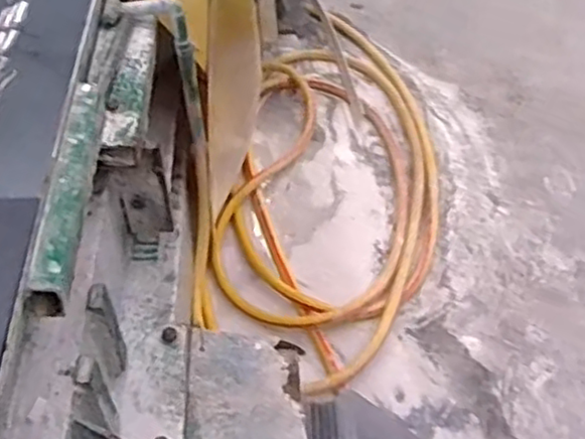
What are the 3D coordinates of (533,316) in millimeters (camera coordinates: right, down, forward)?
(559, 228, 1690)

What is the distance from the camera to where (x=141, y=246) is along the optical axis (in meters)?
1.226

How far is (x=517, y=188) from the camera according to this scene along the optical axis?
6.393 ft

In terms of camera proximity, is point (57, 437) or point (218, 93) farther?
point (218, 93)

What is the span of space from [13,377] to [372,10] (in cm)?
195.0

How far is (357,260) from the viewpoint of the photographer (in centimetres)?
176.0

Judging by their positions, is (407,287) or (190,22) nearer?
(190,22)

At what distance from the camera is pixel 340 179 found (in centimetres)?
194.2

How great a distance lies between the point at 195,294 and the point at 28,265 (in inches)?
33.13

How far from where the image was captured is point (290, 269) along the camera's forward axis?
1.718 metres

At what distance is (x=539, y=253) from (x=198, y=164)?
90.5cm

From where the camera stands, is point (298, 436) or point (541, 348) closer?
point (298, 436)

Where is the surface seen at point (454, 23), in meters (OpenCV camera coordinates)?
(0.543, -0.665, 2.409)

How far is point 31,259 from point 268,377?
0.500 metres

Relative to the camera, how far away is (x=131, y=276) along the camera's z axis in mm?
1193

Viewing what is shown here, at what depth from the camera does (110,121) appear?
1046mm

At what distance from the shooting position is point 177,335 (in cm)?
113.3

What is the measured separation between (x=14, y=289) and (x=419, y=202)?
1.300m

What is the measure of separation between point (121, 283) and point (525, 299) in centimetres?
101.4

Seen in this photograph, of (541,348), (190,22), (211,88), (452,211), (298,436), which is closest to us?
(298,436)

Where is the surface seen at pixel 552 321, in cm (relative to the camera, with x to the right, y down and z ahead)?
(59.9, 23.8, 168.2)

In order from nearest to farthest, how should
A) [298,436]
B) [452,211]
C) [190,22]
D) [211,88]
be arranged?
1. [298,436]
2. [190,22]
3. [211,88]
4. [452,211]

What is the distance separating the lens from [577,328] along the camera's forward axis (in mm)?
1667
